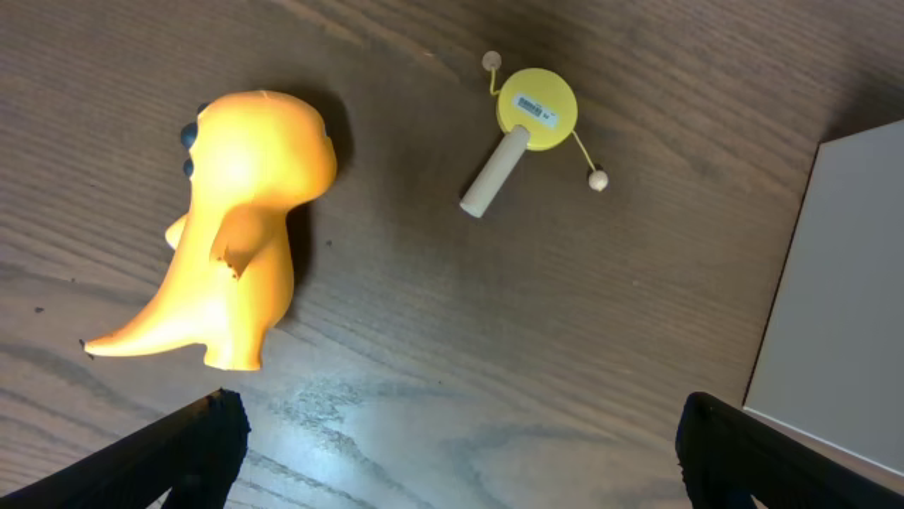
(1) Left or right of the gripper: the yellow dinosaur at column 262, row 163?
Solution: left
(2) Which horizontal and vertical shift centers the end effector on the barcode label at column 526, row 103?
Solution: Adjust 42 mm right and 32 mm up.
(3) in gripper frame, up/down to the yellow dinosaur?
Solution: Go 17 mm up.
(4) How far does the camera sit from the barcode label at column 526, row 103?
Solution: 276 mm or so.
